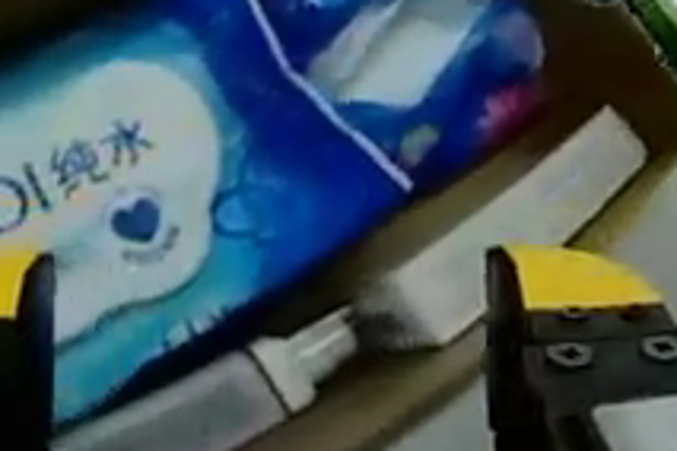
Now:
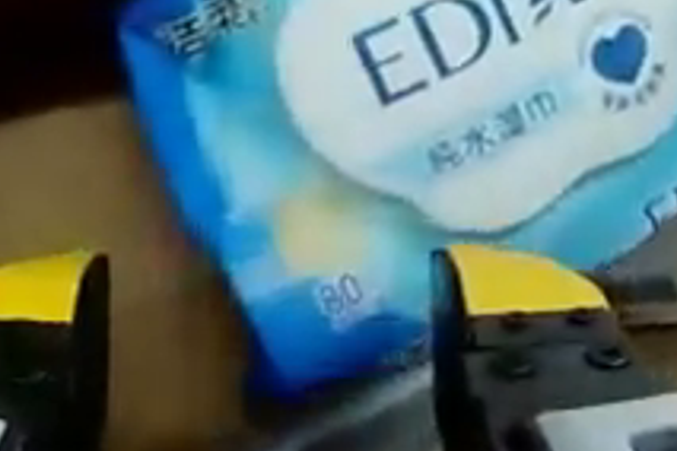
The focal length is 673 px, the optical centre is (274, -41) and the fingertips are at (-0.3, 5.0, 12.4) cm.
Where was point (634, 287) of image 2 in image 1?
[368, 319]
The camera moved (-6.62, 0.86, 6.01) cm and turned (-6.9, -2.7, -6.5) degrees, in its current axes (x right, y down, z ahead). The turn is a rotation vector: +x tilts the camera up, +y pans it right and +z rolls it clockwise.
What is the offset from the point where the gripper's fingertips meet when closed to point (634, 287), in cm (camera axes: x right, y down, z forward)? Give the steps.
Same point in image 1: (368, 319)
Lens distortion: too large to triangulate
Estimated depth ≈ 14.4 cm
Right of the camera ≈ 9.5 cm
Down from the camera ≈ 8.7 cm
From the fingertips = (right, down, depth) - fingertips = (9.5, 8.7, 14.4) - (-0.3, 5.0, 12.4) = (9.8, 3.7, 2.0) cm
Is that point where the fingertips would close? no
